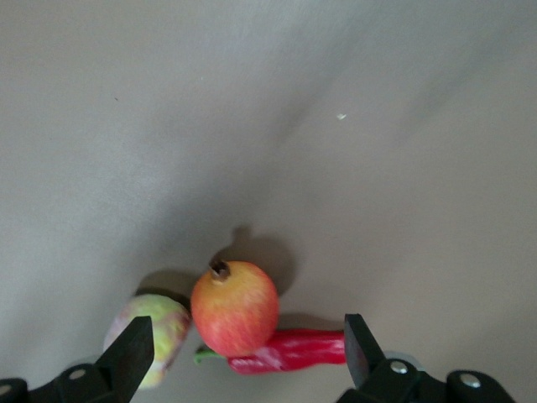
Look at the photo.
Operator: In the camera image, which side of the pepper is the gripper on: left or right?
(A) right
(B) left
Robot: (B) left
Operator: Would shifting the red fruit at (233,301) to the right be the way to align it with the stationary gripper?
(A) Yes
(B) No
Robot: (A) Yes
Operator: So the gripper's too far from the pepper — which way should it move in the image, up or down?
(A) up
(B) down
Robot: (B) down
